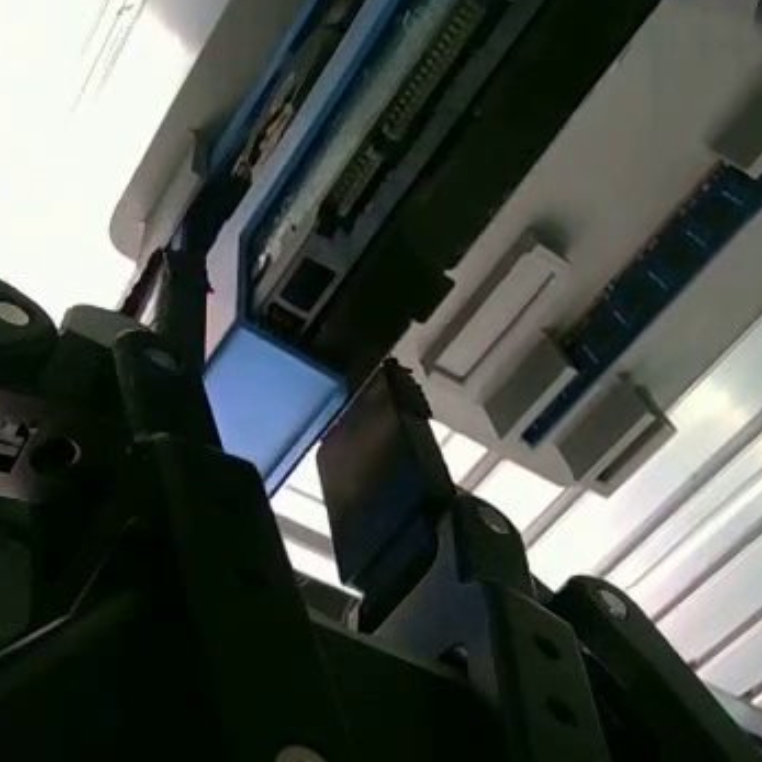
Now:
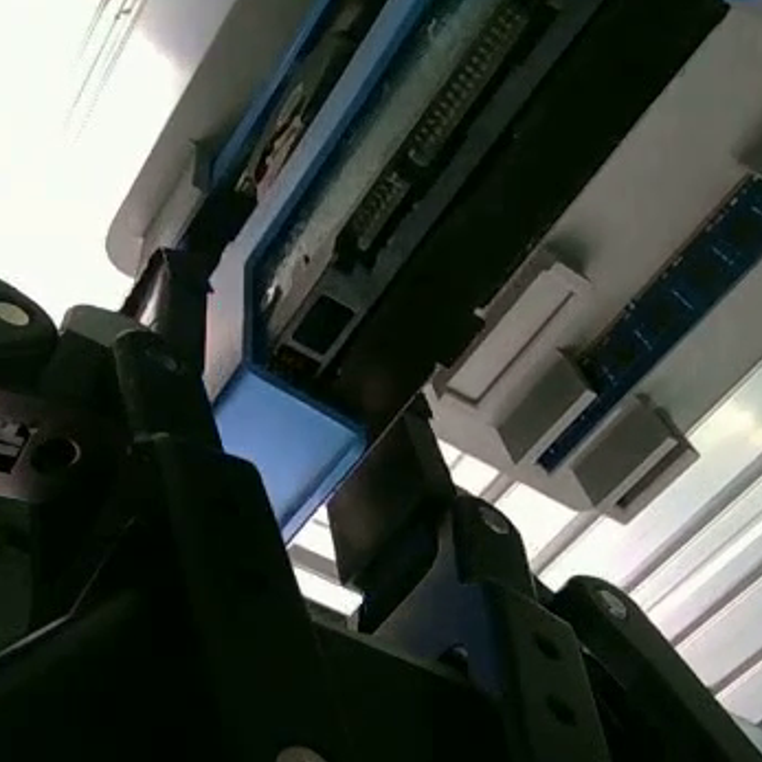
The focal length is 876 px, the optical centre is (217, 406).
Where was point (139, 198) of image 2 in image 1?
[140, 186]
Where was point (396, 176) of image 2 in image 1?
[372, 150]
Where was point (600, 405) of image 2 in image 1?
[581, 381]
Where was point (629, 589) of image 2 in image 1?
[613, 564]
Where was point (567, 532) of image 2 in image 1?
[553, 509]
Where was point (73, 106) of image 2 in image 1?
[78, 98]
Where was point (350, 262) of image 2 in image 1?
[331, 227]
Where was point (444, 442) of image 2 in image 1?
[435, 422]
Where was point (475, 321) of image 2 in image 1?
[446, 281]
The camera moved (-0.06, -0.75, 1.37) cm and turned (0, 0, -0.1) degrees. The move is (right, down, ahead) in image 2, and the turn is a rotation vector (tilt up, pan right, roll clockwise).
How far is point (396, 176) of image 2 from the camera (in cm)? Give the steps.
In image 1: (372, 150)
Lens distortion: small
Without the rotation = (372, 150) rotated by (0, 0, 0.1) degrees = (372, 150)
Shift in y = 150 - 176 = -26 px
Pixels from centre = 150 - 406 = -256 px
Depth = (focal length · move down - pixels from centre · move ahead) / shift = (876 · (-0.75) - (-256) · 1.37) / (-26) = (-657 - (-350.72)) / (-26) = -306.28 / (-26) = 11.8 cm
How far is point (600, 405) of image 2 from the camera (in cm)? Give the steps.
In image 1: (581, 381)
Lens distortion: small
Without the rotation = (581, 381) rotated by (0, 0, 0.1) degrees = (581, 382)
Shift in y = 382 - 405 = -23 px
Pixels from centre = 382 - 406 = -24 px
Depth = (focal length · move down - pixels from centre · move ahead) / shift = (876 · (-0.75) - (-24) · 1.37) / (-23) = (-657 - (-32.88)) / (-23) = -624.12 / (-23) = 27.1 cm
